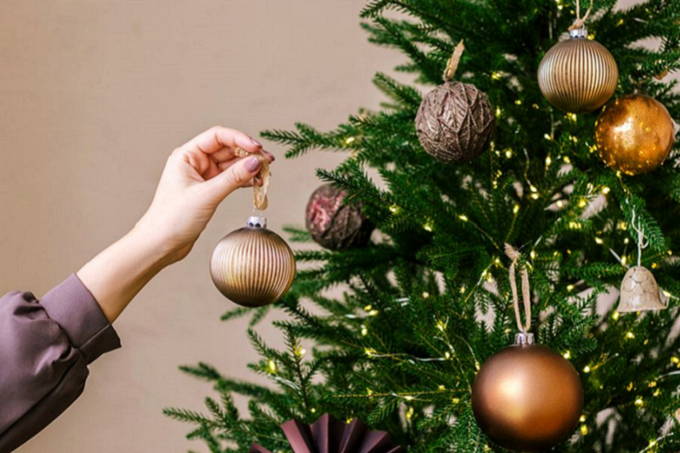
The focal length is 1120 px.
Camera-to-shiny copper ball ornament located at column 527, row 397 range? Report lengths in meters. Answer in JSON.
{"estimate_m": 0.959}
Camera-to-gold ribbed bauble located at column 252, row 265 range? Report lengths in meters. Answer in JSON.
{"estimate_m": 1.055}
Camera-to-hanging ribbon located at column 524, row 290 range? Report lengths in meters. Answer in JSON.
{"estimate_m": 1.014}
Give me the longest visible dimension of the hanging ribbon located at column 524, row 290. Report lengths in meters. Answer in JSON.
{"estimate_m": 0.082}
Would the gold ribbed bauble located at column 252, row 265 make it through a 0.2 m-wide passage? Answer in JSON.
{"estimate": true}
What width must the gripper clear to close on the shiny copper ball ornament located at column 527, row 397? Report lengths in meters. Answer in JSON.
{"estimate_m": 0.097}
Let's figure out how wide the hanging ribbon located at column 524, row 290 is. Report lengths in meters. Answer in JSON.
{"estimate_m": 0.015}
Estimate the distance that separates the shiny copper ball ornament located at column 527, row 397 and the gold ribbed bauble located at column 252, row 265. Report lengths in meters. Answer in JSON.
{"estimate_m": 0.283}
